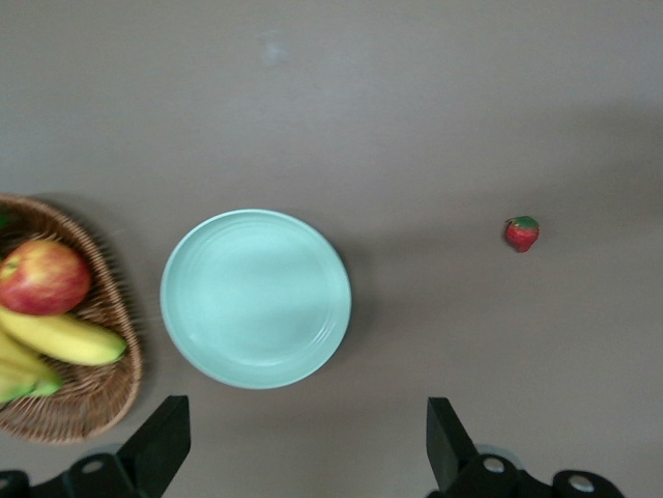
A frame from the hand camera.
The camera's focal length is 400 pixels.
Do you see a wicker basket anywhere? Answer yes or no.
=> yes
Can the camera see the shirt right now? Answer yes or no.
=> no
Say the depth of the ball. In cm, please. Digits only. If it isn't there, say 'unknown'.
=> unknown
